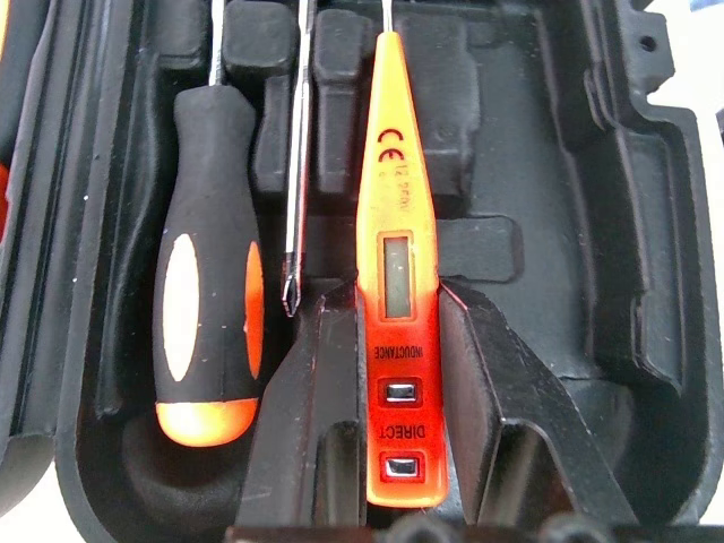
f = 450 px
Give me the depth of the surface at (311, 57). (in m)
0.113 meters

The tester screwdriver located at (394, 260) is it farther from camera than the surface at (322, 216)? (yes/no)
no

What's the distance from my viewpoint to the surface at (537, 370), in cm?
6.7 centimeters

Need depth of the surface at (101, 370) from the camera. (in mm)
92 millimeters

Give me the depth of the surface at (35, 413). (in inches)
3.4 inches

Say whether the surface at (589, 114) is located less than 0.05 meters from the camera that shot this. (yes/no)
no

